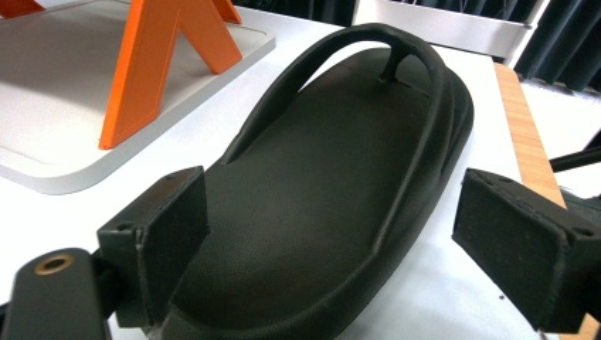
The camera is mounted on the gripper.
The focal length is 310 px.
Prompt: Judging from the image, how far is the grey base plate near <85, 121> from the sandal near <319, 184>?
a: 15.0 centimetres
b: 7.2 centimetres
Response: a

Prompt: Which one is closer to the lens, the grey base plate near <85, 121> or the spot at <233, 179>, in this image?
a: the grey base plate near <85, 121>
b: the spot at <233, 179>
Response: b

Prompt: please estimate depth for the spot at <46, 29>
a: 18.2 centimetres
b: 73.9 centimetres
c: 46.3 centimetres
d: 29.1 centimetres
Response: d

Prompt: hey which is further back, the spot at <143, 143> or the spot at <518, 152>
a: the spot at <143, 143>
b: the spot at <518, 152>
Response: b

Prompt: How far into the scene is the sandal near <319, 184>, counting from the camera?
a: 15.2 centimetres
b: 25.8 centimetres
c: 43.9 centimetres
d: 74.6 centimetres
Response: a

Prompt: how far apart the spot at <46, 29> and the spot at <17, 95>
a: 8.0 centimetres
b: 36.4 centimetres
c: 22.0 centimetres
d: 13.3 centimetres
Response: d

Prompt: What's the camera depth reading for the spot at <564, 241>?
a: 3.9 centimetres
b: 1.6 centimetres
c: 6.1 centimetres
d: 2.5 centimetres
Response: c

